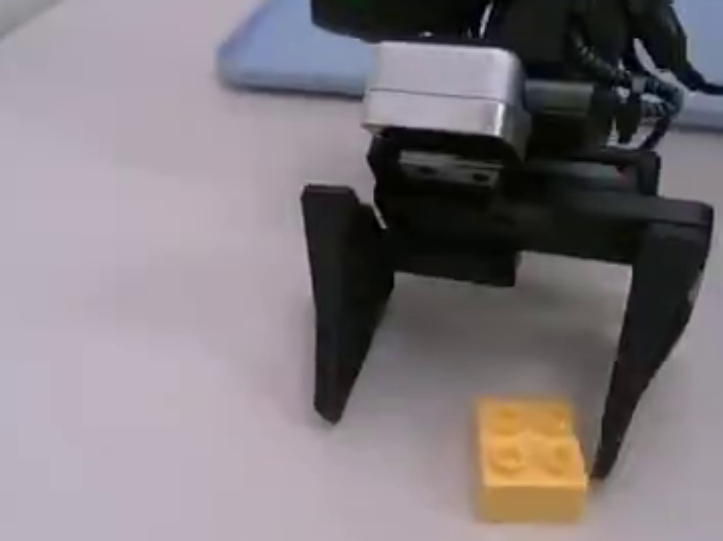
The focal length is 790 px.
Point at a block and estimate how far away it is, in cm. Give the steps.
Location: (534, 479)
Edge pixels: (533, 400), (533, 521)
Span in the image = 521 - 400 = 121 px
Real span ≈ 4.0 cm
Depth = focal length · real span / span in the image = 790 · 4.0 / 121 = 26.1 cm
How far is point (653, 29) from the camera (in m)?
0.285
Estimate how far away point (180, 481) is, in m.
0.260
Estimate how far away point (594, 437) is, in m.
0.280
